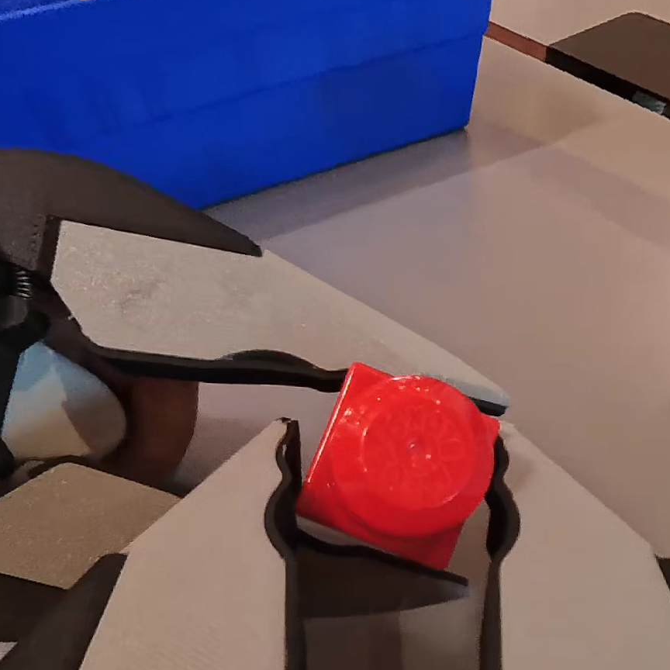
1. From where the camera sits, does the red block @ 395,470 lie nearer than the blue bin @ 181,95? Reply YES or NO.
YES
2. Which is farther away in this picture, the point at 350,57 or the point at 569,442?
the point at 350,57
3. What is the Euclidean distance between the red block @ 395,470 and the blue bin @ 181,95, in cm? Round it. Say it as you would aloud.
twenty-seven centimetres
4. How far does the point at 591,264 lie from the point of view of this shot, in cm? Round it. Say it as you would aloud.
thirty-one centimetres
